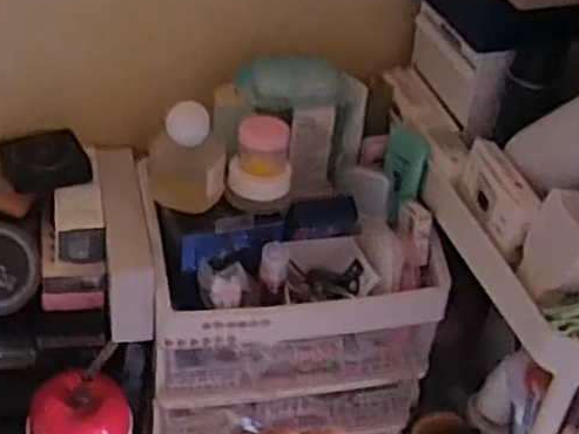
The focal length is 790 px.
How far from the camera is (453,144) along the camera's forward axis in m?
0.615

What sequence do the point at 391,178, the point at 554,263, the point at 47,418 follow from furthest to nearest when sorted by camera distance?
the point at 391,178 → the point at 47,418 → the point at 554,263

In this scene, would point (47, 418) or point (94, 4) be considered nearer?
point (47, 418)

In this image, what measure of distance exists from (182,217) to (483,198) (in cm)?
22.0

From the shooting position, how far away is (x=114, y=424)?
60.2 centimetres

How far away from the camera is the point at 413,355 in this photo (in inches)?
26.62

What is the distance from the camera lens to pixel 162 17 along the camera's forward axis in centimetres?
68.6

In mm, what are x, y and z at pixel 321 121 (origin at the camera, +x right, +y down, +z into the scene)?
(25, -78, 651)

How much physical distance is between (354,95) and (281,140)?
9.2 centimetres

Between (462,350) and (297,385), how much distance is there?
223 mm

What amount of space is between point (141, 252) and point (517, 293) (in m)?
0.269

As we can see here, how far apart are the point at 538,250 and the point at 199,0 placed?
352 millimetres

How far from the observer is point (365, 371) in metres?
0.671

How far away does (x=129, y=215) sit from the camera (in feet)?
2.037

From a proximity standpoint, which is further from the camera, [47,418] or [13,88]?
[13,88]

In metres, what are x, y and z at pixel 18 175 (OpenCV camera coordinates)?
(-0.218, -0.034, 0.624)

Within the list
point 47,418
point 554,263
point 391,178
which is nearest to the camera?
point 554,263

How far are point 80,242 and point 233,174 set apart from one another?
0.131 metres

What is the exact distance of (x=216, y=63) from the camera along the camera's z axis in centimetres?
70.4

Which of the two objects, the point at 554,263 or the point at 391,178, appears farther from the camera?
the point at 391,178

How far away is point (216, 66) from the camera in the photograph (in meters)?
0.704

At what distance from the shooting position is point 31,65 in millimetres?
689

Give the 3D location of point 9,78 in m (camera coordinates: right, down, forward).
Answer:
(-0.247, -0.123, 0.688)
